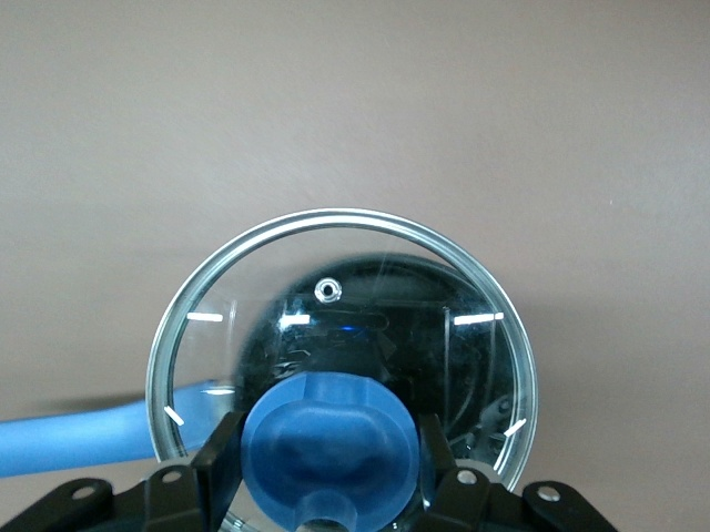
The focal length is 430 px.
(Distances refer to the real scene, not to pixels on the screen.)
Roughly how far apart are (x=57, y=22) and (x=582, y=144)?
0.390 m

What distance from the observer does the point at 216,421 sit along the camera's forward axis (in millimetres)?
186

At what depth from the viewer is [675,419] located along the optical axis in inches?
13.25

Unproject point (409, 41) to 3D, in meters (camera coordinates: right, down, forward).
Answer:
(0.037, -0.167, 0.310)

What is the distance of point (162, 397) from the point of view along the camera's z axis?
185 mm

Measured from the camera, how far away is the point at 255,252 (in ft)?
0.657

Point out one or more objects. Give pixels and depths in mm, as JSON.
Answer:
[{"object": "lid", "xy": [345, 334], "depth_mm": 179}]

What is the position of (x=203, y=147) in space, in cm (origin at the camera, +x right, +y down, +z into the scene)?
(-11.3, -9.0, 31.4)

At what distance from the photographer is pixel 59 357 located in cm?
32.4

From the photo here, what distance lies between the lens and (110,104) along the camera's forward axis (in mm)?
310

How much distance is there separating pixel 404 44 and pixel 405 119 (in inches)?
2.09

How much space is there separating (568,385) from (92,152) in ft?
1.311

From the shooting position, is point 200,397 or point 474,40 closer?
point 200,397

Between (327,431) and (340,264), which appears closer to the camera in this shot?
(327,431)

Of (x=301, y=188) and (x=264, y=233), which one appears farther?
(x=301, y=188)

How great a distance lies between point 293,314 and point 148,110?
0.741 feet

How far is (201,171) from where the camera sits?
0.315 meters

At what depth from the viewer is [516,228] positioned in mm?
322
